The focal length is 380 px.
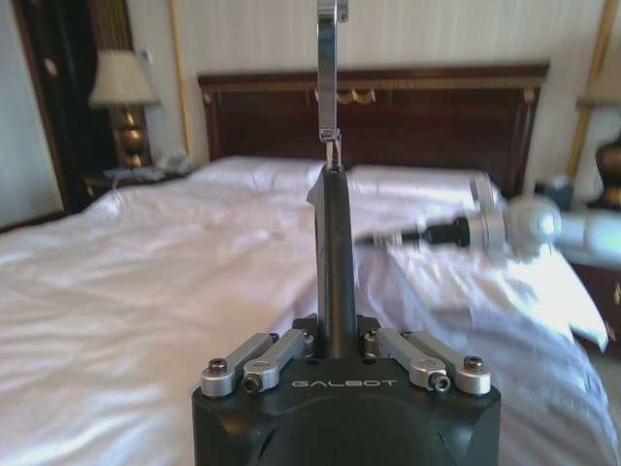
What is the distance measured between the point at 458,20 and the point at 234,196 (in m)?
1.31

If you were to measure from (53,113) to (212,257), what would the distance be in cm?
303.2

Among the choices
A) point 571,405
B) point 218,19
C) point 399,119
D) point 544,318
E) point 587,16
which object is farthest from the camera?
point 218,19

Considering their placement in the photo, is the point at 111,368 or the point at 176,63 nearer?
the point at 111,368

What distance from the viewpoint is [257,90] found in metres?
2.31

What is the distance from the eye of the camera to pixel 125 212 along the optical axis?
1.72 m

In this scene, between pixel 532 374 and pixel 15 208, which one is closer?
pixel 532 374

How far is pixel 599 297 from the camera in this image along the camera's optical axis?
146.6 cm

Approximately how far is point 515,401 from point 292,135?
1974mm

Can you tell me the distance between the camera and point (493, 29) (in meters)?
1.70

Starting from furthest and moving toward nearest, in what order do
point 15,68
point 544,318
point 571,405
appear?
point 15,68 → point 544,318 → point 571,405

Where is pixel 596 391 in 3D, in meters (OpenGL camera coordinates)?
(0.496, -0.268, -0.661)

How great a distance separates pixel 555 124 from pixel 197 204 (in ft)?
5.29

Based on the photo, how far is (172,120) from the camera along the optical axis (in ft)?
8.89

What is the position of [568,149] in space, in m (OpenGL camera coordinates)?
(1.156, 0.402, -1.712)

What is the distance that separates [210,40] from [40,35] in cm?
171.0

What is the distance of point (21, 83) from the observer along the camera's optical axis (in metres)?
3.08

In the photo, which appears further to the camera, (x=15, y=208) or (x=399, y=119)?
(x=15, y=208)

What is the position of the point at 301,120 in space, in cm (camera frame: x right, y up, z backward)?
(-6.5, 69.3, -225.9)

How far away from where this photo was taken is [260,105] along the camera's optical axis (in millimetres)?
2337

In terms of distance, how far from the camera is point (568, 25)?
5.199 ft

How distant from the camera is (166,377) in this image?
2.183 feet

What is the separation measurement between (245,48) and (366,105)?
0.88 m
